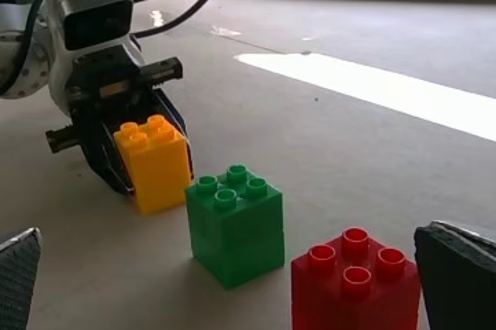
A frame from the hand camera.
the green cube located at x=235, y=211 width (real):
4.2 cm
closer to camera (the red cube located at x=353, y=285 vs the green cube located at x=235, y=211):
The red cube
